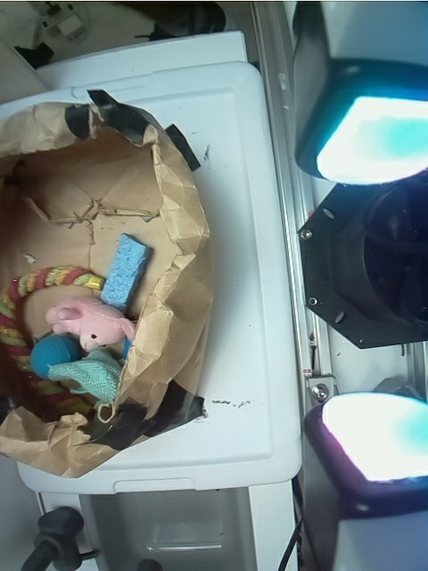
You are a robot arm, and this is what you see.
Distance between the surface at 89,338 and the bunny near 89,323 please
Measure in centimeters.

The vector from the surface at 89,338 to the bunny near 89,323 has a length of 1.3 cm.

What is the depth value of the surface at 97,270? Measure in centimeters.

Measured from the camera, the surface at 97,270 is 28.0 cm away.

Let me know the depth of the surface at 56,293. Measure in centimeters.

Measured from the camera, the surface at 56,293 is 28.3 cm away.

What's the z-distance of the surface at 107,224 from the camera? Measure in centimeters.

The surface at 107,224 sits 27.9 cm from the camera.

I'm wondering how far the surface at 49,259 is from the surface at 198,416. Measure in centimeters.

As the crow flies, the surface at 198,416 to the surface at 49,259 is 21.0 cm.

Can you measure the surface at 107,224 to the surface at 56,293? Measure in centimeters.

The straight-line distance between the surface at 107,224 and the surface at 56,293 is 8.6 cm.

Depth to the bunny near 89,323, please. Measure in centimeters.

The bunny near 89,323 is at a depth of 24.8 cm.

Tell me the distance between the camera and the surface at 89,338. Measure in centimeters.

Seen from the camera, the surface at 89,338 lies at a depth of 24.8 cm.

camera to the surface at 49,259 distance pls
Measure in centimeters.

The surface at 49,259 appears at a camera distance of 28.3 cm.

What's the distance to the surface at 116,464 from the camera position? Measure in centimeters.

The surface at 116,464 is at a depth of 28.3 cm.

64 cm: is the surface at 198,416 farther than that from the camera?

No.

